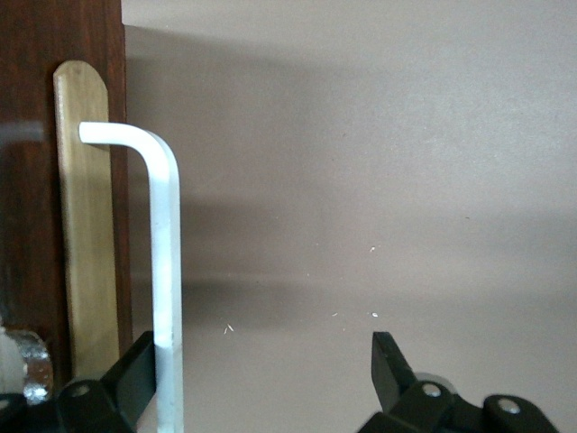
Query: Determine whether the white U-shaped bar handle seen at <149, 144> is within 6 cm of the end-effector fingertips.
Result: no
